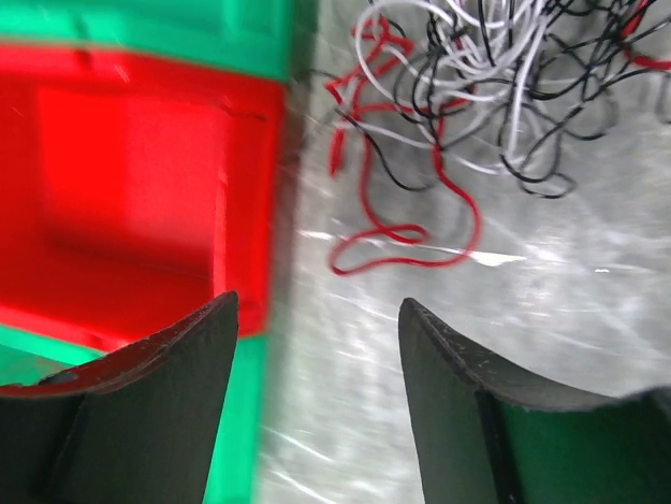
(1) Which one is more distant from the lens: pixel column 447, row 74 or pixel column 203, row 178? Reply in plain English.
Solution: Pixel column 203, row 178, I'd say.
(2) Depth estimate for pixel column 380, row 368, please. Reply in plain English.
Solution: About 235 millimeters.
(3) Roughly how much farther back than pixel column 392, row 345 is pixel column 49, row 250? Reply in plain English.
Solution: Approximately 36 millimeters.
